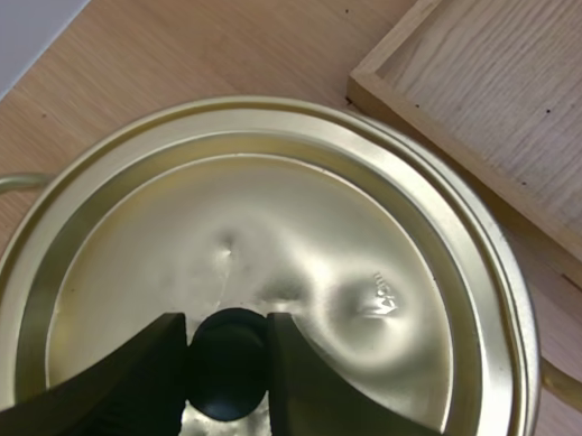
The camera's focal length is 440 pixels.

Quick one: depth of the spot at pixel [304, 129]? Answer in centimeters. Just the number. 14.5
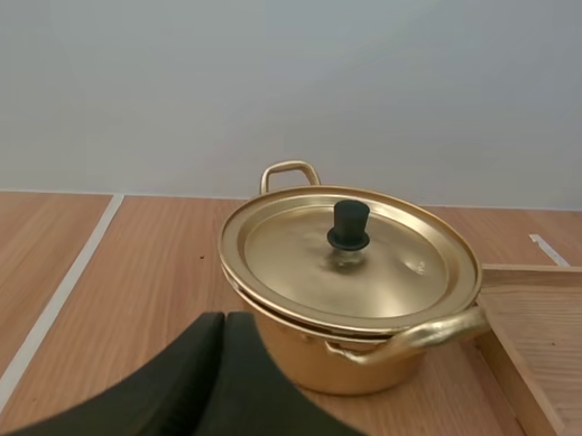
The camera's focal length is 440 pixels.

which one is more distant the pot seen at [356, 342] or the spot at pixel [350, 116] spot at pixel [350, 116]
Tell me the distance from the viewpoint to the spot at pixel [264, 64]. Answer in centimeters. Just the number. 42.3
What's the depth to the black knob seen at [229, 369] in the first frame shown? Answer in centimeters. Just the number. 11.6
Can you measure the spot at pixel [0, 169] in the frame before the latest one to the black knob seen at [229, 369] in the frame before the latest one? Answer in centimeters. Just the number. 19.6
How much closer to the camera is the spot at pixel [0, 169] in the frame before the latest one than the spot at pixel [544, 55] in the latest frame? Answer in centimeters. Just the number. 20.3
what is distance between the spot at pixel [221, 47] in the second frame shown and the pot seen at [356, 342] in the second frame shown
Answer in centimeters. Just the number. 31.0
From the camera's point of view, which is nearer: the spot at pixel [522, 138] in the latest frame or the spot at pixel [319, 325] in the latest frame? spot at pixel [319, 325] in the latest frame
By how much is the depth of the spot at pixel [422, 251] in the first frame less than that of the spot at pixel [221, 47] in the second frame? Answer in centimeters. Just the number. 27.0
